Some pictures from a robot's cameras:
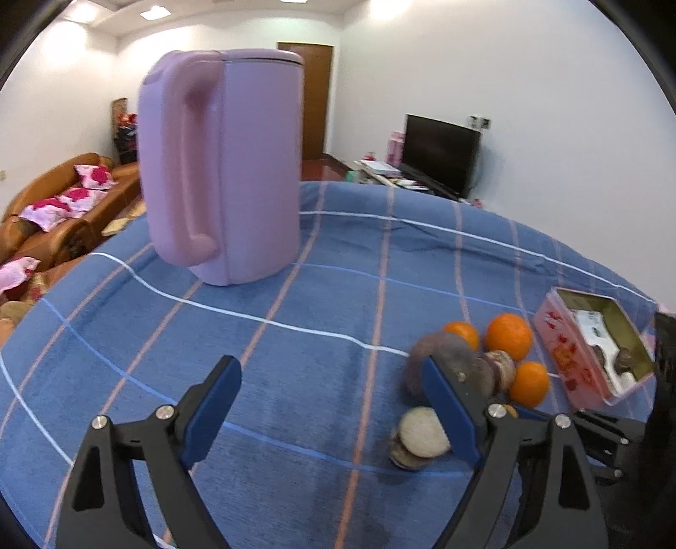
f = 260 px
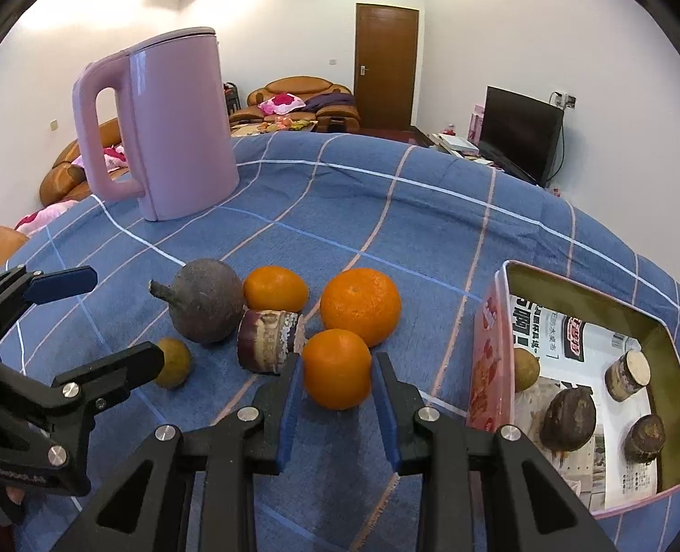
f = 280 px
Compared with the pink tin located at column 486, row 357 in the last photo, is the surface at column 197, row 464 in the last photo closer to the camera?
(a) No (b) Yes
(b) Yes

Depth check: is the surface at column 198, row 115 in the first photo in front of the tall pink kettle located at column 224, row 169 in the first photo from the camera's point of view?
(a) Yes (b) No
(a) Yes

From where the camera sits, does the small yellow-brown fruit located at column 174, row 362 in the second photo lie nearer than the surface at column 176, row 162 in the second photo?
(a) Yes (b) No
(a) Yes

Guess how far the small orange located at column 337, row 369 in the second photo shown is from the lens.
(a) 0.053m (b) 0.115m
(b) 0.115m

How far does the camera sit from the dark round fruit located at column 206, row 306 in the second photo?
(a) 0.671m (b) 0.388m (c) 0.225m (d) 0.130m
(d) 0.130m

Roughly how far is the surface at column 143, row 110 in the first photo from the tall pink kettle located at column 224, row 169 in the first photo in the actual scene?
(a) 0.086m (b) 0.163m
(a) 0.086m

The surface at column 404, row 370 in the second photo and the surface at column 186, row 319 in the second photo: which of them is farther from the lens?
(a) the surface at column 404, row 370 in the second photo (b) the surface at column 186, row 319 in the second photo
(a) the surface at column 404, row 370 in the second photo

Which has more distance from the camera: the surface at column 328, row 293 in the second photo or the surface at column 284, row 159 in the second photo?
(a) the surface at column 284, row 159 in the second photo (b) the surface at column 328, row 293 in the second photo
(a) the surface at column 284, row 159 in the second photo

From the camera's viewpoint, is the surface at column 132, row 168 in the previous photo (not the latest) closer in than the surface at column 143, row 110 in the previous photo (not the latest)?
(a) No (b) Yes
(a) No

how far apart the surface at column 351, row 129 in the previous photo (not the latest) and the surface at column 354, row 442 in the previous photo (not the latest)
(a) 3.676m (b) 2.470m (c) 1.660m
(a) 3.676m

